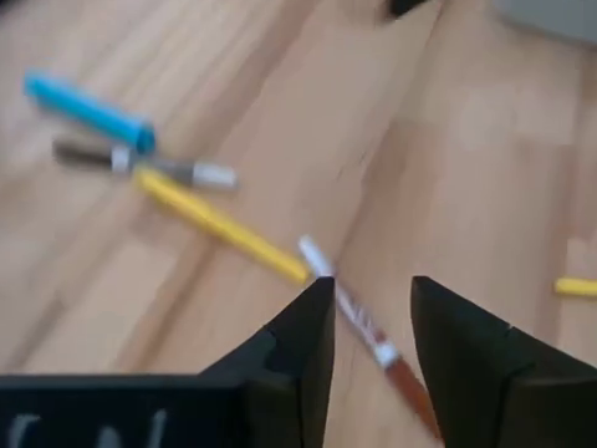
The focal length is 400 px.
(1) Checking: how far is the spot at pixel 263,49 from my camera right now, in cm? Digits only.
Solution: 35.7
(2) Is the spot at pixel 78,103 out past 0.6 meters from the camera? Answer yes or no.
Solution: No.
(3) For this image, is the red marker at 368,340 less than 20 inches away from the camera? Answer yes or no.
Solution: Yes.
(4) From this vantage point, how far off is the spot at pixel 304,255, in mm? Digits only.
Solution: 254
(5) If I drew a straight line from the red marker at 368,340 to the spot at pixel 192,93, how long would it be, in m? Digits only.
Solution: 0.238
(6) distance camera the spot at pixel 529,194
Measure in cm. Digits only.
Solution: 26.7
